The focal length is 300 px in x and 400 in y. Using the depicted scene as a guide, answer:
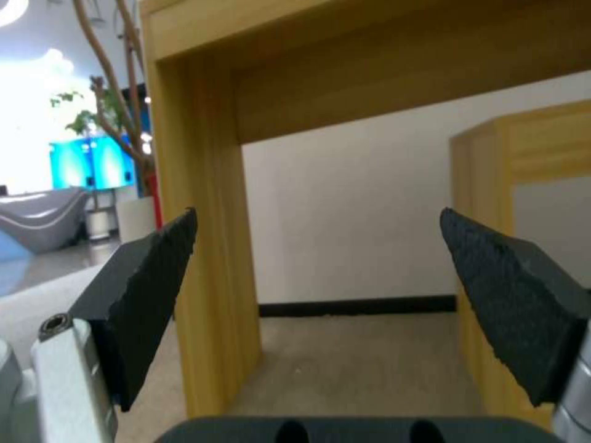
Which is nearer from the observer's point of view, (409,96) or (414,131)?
(409,96)

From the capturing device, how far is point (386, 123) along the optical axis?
3.558 feet

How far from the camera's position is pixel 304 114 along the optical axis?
90.0cm

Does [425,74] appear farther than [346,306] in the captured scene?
No

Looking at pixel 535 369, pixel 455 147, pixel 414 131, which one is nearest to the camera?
pixel 535 369

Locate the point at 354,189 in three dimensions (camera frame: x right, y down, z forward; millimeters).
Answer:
(221, -89, 1148)

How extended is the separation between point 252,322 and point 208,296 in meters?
0.274

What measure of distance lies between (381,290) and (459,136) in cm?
56.3

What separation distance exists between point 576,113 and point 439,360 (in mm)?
569

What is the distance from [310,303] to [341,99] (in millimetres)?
649

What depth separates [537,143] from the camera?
46.0 centimetres

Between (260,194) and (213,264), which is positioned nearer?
(213,264)

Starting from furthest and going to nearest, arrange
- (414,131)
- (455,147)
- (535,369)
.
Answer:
(414,131) → (455,147) → (535,369)

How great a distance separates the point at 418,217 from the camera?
108.8 centimetres

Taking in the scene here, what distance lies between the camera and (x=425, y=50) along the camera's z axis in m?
0.782

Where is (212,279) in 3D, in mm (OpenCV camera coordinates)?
(-218, 115, 774)

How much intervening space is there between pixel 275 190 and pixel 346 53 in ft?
1.721

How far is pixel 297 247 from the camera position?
1.240 meters

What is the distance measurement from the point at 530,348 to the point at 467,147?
676 mm

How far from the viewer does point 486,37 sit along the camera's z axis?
0.738 metres

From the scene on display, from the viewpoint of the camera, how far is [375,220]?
44.64 inches

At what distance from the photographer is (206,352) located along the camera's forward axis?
0.735m

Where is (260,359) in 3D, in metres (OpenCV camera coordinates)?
(-0.120, 0.349, 1.002)
